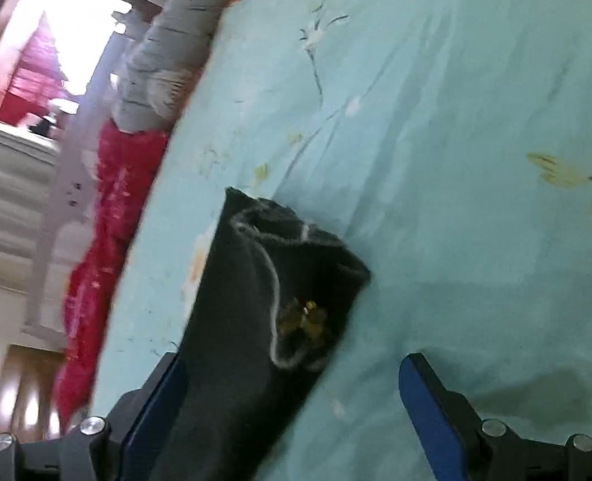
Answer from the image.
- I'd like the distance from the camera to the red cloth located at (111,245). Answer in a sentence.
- The distance from the camera to the red cloth located at (111,245) is 97.4 cm.
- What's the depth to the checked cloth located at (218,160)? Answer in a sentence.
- I'd need a view that shows the checked cloth, and this one doesn't.
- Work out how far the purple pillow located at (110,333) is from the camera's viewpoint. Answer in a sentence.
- I don't see a purple pillow.
